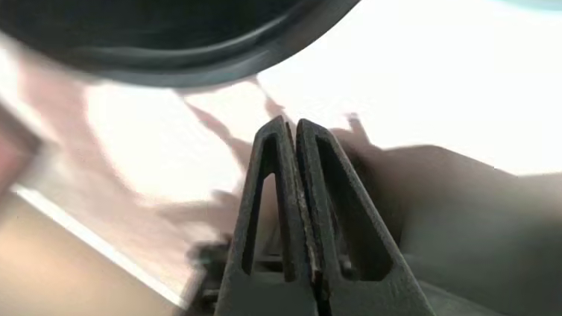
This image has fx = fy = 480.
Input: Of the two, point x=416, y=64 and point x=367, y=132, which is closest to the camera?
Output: point x=416, y=64
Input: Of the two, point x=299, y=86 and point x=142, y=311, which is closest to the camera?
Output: point x=299, y=86
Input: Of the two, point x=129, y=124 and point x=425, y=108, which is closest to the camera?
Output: point x=425, y=108
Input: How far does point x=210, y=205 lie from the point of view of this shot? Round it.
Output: 79 cm
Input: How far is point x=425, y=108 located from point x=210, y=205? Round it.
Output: 41 cm
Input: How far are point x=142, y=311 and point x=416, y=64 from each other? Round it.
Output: 91 cm
